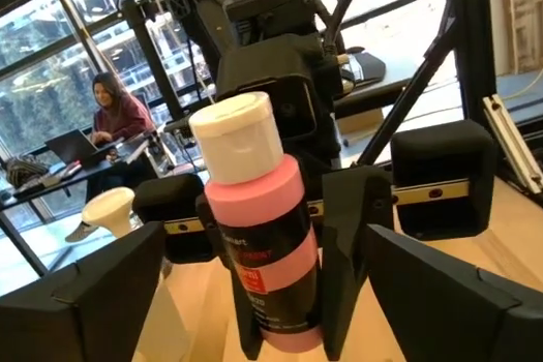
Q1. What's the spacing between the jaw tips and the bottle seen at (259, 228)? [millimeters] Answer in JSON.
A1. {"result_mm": 4}

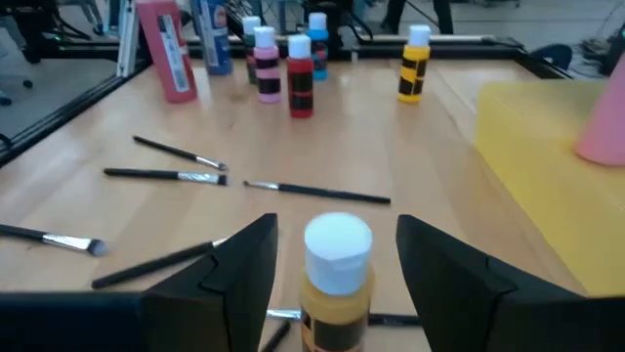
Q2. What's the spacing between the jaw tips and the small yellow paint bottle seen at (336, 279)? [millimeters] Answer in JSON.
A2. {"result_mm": 25}

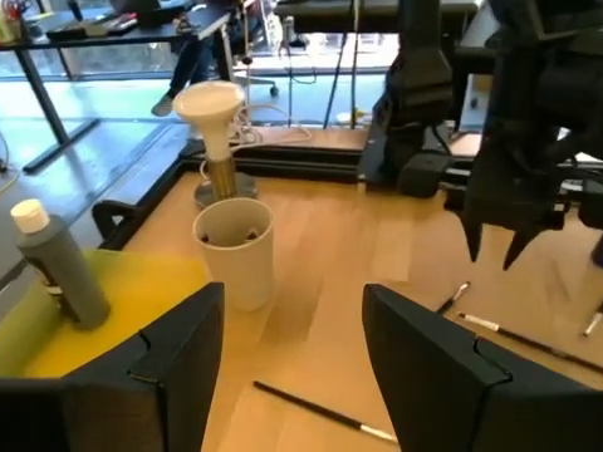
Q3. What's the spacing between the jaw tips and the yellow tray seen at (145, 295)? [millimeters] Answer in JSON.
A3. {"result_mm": 414}

